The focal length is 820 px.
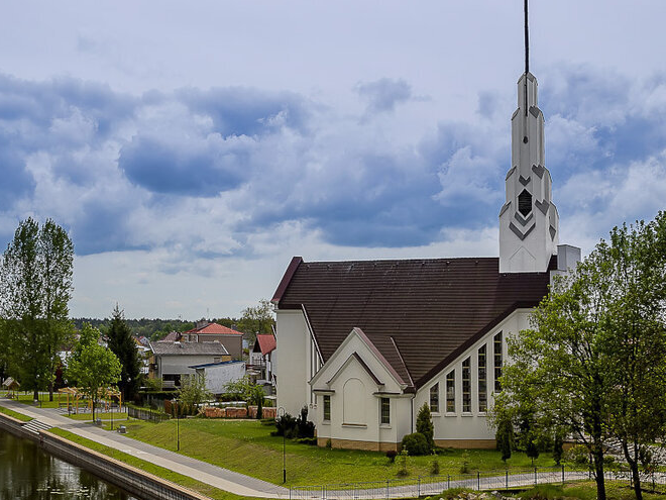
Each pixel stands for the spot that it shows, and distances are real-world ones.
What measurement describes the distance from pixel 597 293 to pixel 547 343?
222 cm

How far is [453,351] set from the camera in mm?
39430

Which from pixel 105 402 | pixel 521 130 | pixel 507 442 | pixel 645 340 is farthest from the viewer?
pixel 105 402

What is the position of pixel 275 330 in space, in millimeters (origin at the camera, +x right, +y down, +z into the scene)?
(-3215, 4524, 46416)

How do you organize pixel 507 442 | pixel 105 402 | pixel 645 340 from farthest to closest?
1. pixel 105 402
2. pixel 507 442
3. pixel 645 340

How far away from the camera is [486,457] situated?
36719 mm

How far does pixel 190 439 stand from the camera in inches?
1720

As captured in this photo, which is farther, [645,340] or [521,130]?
[521,130]

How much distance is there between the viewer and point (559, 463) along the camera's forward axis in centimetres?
2668

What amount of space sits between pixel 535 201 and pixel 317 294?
41.7ft

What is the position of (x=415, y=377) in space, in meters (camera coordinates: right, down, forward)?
(3.83, 5.94, 39.07)

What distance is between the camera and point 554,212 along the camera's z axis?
4275 centimetres

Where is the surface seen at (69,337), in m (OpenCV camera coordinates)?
(-24.05, 8.00, 74.66)

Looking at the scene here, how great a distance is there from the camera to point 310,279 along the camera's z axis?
153 feet

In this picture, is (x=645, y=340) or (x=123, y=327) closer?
(x=645, y=340)

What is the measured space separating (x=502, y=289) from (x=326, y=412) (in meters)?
10.7

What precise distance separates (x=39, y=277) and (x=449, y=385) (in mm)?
46697

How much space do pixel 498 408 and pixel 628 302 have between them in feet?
19.5

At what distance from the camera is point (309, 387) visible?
43.7 m

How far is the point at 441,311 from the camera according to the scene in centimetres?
4182

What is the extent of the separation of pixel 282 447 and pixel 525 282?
14348mm

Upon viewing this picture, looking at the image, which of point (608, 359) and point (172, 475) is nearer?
point (608, 359)

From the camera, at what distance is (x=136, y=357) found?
2696 inches
